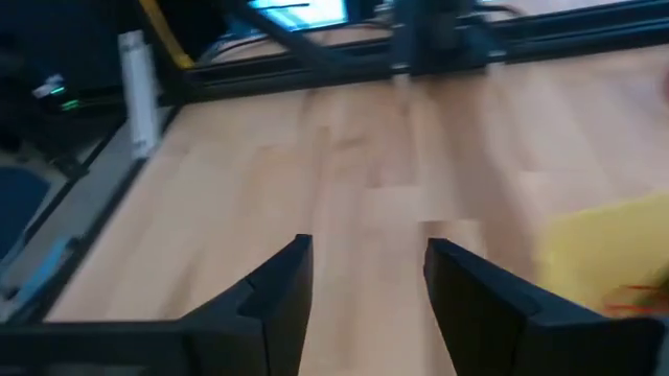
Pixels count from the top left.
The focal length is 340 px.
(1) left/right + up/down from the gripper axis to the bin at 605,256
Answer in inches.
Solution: 6 inches right, then 2 inches down
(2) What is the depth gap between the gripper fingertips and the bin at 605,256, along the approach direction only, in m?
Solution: 0.08 metres
